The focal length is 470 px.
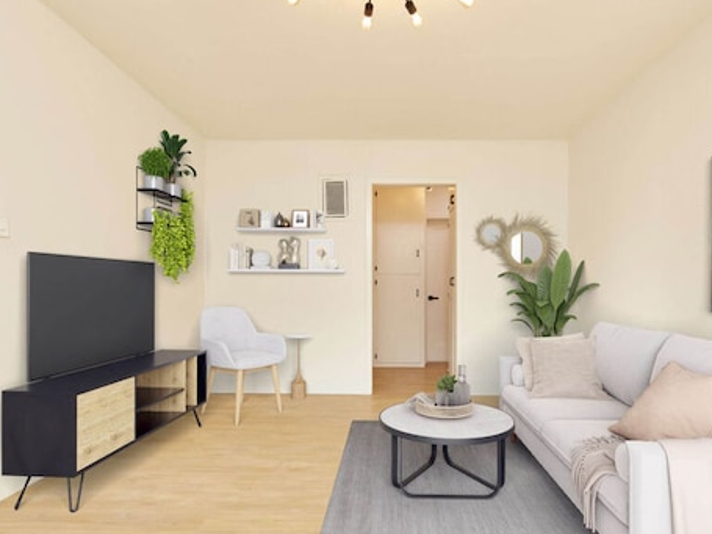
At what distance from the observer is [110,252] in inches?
133

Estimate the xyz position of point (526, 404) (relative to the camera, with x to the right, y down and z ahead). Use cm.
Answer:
(107, 86, 291)

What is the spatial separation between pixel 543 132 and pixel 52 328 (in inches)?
170

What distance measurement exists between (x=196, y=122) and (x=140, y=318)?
1994 millimetres

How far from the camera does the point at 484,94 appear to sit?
365cm

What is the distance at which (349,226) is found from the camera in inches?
194

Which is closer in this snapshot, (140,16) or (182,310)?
(140,16)

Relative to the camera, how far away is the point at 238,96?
383 centimetres

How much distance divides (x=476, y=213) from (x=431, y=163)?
70 centimetres

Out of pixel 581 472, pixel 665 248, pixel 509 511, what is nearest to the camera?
pixel 581 472

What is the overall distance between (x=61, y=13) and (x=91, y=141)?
75 cm

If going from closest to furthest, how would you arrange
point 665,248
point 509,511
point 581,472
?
point 581,472, point 509,511, point 665,248

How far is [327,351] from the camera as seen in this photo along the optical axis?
16.2 feet

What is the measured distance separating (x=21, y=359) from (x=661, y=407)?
3153 mm

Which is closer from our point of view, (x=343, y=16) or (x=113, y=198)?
(x=343, y=16)

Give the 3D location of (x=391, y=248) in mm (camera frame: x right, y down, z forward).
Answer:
(508, -258, 6473)

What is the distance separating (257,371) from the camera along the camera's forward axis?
4920mm

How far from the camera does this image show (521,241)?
4773mm

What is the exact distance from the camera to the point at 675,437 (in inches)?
73.9

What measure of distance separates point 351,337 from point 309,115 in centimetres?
222

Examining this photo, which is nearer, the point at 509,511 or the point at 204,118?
the point at 509,511

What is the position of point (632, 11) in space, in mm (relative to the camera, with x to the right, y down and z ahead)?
(1513, -1390, 2493)

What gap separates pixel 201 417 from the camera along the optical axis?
406 centimetres
